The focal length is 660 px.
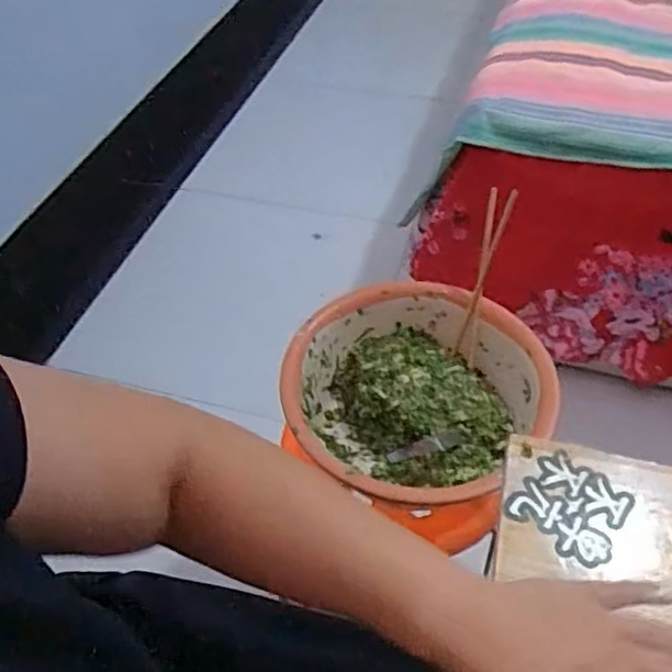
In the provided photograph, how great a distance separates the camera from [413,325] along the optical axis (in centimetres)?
82.1

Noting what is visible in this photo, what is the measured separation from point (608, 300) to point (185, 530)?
87.9 cm

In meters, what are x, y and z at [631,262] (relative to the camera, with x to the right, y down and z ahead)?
(0.450, -0.111, 1.003)

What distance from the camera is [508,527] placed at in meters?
0.47

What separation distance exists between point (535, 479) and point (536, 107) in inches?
24.23

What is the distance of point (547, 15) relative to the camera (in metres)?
1.09

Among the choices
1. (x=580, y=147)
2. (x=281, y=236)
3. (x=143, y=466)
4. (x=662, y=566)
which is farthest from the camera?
(x=281, y=236)

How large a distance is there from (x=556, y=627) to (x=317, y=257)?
4.122 ft

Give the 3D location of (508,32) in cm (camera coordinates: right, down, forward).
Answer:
(28.7, -50.4, 109.6)

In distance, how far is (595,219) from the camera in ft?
3.17

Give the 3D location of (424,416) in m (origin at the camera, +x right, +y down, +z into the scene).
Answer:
(0.100, 0.091, 0.745)

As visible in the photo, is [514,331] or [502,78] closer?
[514,331]

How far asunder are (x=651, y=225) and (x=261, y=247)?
87.7 cm

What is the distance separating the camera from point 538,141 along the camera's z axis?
36.80 inches

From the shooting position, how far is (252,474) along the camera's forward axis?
369 millimetres

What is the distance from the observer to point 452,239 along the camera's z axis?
1.07 metres

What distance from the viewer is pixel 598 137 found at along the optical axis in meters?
0.91

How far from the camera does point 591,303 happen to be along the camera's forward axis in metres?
1.08

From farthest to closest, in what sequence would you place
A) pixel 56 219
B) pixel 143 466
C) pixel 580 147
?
pixel 56 219 > pixel 580 147 > pixel 143 466

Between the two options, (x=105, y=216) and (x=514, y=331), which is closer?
(x=514, y=331)

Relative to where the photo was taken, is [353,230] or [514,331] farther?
[353,230]

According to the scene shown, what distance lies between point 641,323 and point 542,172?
12.42 inches

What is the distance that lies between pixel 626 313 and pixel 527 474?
0.67 metres
